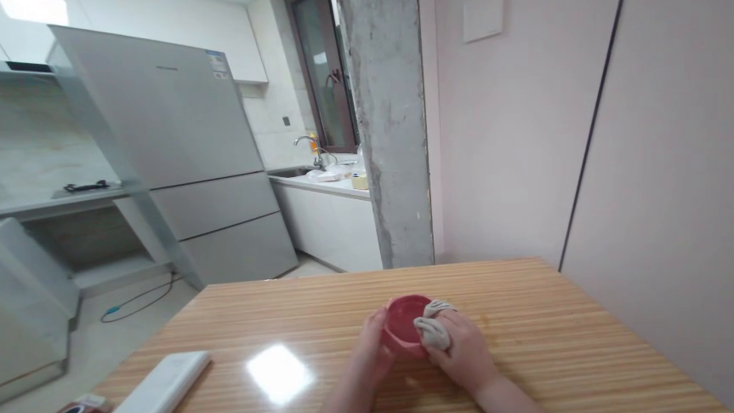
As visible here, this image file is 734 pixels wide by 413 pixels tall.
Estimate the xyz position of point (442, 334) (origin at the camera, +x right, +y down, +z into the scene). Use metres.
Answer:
(0.102, 0.223, 0.339)

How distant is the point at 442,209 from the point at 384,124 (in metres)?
0.390

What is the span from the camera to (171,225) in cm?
150.6

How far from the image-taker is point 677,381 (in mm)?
310

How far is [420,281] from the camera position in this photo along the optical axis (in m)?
0.596

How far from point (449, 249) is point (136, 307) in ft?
7.395

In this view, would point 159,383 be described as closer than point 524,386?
No

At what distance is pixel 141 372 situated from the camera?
503 millimetres

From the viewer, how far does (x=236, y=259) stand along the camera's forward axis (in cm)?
167.3

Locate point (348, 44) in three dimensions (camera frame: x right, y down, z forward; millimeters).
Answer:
(-46, -594, 739)

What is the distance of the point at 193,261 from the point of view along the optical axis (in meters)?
1.651

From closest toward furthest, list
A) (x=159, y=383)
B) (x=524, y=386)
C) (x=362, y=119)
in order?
(x=524, y=386) < (x=159, y=383) < (x=362, y=119)

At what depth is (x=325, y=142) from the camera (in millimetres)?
2317

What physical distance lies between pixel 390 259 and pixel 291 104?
1.931 meters

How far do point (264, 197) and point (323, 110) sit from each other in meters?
1.163

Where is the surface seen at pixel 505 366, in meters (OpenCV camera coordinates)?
(0.212, 0.320, 0.374)

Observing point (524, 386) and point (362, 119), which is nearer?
point (524, 386)

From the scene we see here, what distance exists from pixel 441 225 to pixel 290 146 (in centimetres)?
195.5

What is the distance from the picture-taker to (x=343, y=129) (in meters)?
2.182

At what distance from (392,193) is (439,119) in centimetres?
33.9

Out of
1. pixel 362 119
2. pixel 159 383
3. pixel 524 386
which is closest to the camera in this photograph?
pixel 524 386

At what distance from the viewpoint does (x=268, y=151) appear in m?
2.640
